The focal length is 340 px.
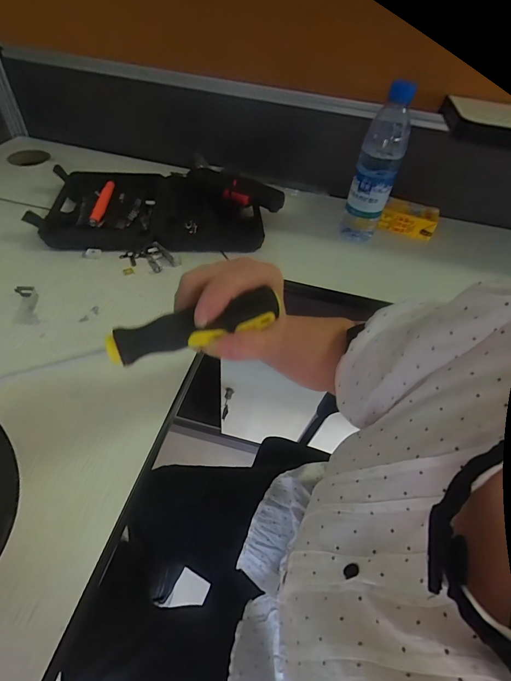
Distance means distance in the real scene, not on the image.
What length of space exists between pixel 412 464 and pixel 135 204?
0.575m

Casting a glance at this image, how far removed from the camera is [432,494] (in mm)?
227

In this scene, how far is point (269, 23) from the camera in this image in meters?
0.363

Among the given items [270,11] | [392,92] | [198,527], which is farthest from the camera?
[198,527]

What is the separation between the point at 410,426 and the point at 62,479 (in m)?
0.306

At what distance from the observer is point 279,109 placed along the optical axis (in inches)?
23.15

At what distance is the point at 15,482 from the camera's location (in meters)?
0.237

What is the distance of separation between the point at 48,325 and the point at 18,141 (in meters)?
0.548

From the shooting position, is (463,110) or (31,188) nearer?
(463,110)

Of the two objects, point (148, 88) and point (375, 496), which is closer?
point (375, 496)

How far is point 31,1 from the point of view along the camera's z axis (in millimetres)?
657

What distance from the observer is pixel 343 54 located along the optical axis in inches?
13.69

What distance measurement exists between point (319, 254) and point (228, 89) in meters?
0.321

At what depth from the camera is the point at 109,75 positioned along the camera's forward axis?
0.631 metres

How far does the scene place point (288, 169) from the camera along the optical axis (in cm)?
63.9

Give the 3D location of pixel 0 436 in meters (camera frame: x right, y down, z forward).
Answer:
(-0.178, 0.067, 0.241)

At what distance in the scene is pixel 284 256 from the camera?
2.089 ft

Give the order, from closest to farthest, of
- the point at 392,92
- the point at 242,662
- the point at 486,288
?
1. the point at 486,288
2. the point at 242,662
3. the point at 392,92

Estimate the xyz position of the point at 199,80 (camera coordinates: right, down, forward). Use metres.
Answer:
(-0.095, -0.446, 0.592)

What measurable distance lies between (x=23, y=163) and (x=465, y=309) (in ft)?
2.786

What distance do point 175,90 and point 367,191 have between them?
394mm

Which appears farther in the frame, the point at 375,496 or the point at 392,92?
the point at 392,92

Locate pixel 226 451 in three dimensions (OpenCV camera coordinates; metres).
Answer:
(-0.091, 0.352, 1.089)
